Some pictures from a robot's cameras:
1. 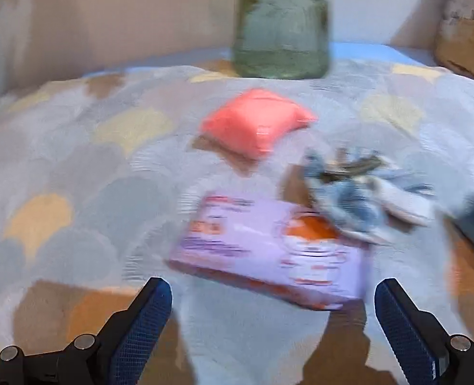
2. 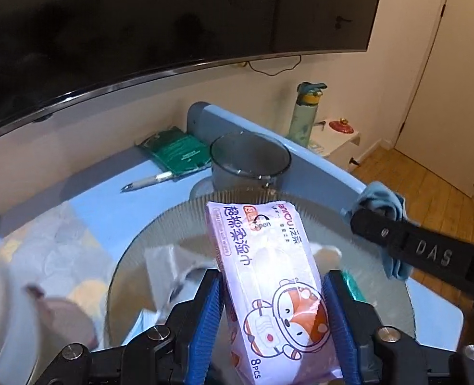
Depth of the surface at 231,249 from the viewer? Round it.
12 centimetres

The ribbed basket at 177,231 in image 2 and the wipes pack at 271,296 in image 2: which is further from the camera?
the ribbed basket

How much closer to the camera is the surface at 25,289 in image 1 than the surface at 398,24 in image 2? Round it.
98 centimetres

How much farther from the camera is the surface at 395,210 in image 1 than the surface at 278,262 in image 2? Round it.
2 centimetres

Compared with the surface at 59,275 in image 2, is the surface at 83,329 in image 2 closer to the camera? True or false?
true

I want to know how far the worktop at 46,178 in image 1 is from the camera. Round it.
18 centimetres

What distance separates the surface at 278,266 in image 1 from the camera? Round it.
11 centimetres

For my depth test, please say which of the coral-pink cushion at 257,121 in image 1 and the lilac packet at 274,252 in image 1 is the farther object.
the coral-pink cushion

